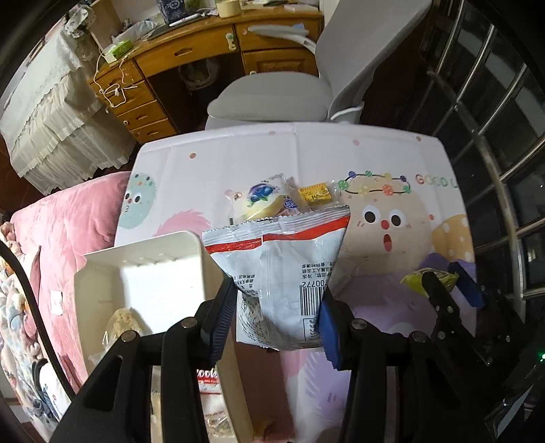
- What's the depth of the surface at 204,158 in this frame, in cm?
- 34.4 cm from the camera.
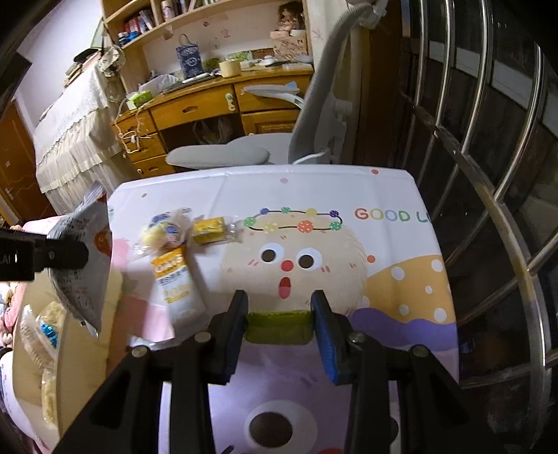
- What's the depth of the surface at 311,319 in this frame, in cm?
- 10.3 cm from the camera.
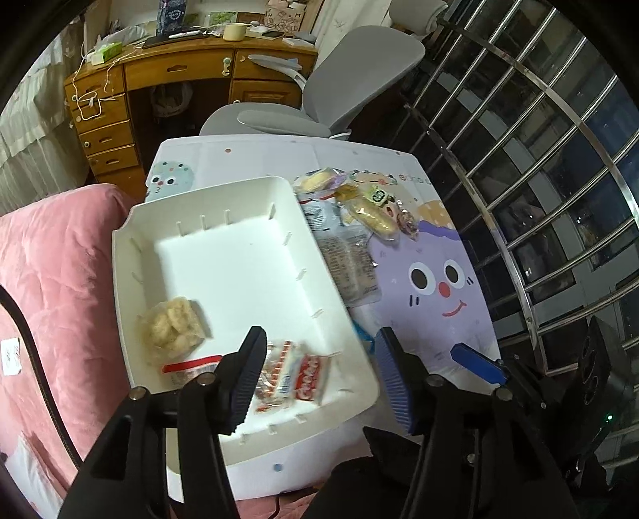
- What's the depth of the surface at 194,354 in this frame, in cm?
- 27.7 cm from the camera.
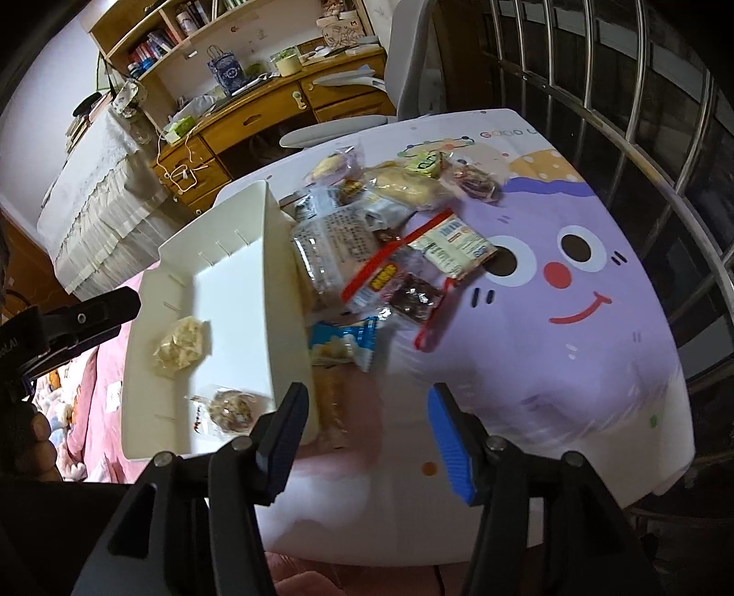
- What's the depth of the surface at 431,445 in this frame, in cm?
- 21.4 cm from the camera.
